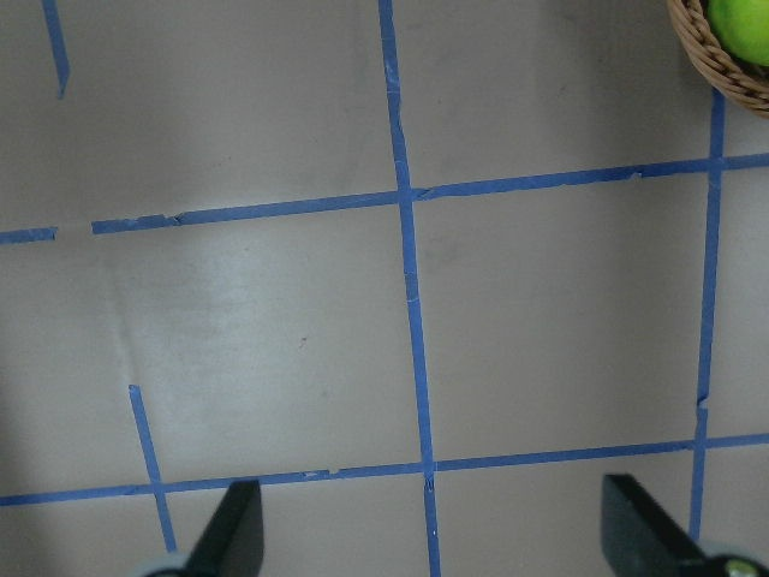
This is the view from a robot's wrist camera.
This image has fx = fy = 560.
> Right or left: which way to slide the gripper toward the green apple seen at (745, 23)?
right
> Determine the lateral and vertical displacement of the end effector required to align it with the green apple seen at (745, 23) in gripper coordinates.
202 mm right, 196 mm up
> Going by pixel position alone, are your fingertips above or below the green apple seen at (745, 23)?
below
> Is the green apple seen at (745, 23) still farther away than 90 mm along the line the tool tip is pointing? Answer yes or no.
yes
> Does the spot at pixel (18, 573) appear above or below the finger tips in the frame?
below
